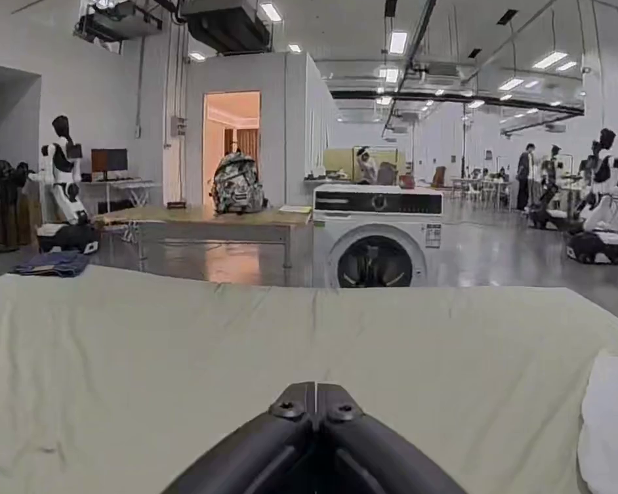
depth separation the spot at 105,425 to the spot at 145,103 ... 5.40 meters
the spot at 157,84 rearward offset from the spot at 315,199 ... 4.13 meters
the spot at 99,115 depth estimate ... 5.27 meters
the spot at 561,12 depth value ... 5.33 meters
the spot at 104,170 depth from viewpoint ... 5.16 meters
